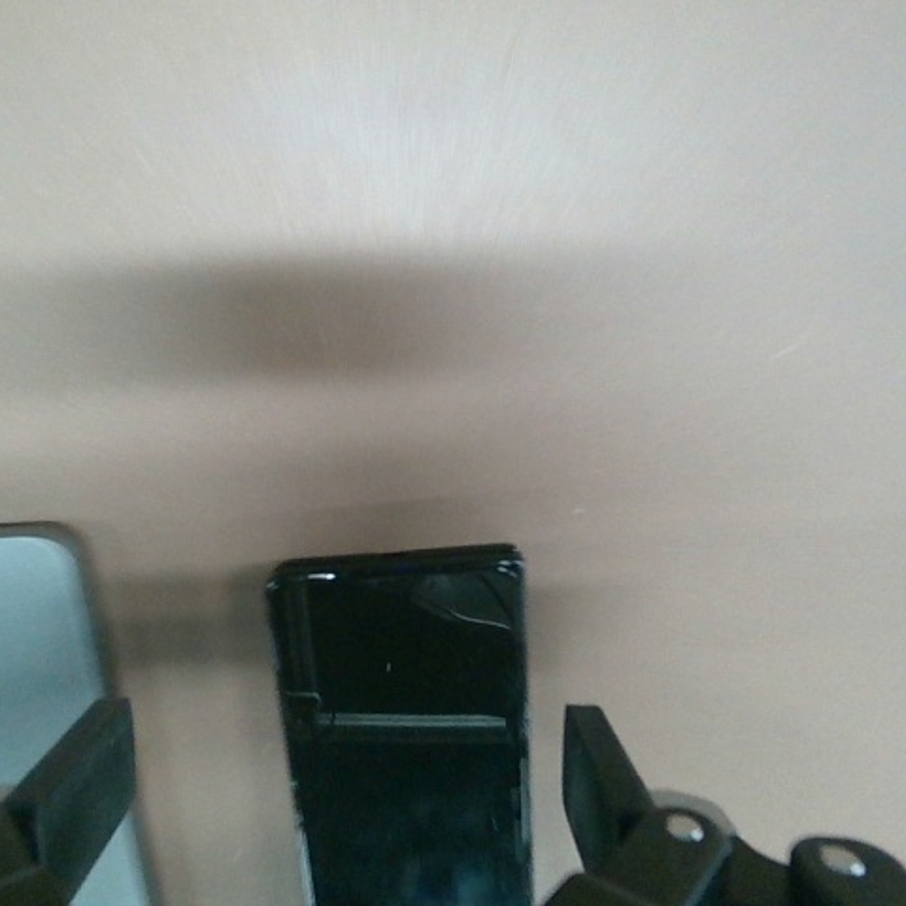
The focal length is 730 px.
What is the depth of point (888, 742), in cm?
22.9
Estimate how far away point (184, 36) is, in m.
0.17
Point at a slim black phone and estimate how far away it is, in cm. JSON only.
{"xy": [397, 646], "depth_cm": 20.4}
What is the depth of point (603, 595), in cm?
21.2
